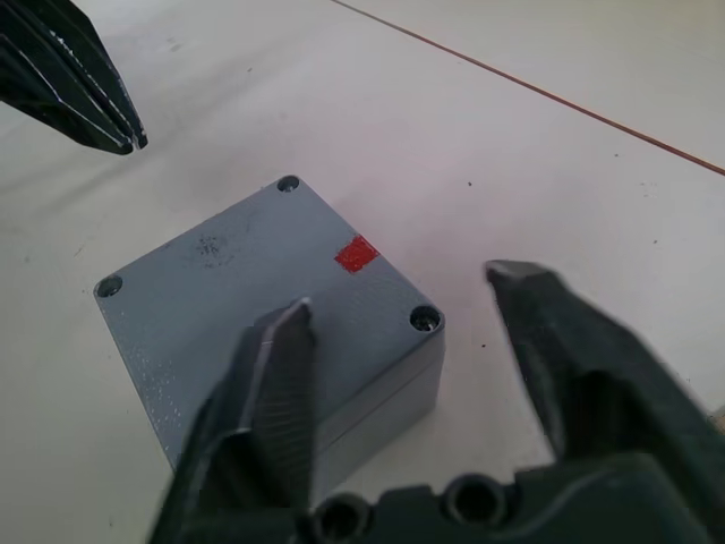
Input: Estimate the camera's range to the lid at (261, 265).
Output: 11.9 centimeters.
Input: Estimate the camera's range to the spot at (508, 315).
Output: 10.0 centimeters.
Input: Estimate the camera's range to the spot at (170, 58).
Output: 30.0 centimeters.
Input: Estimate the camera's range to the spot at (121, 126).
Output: 11.4 centimeters.
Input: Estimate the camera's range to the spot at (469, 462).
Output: 11.7 centimeters.
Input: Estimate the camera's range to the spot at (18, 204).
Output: 21.3 centimeters.
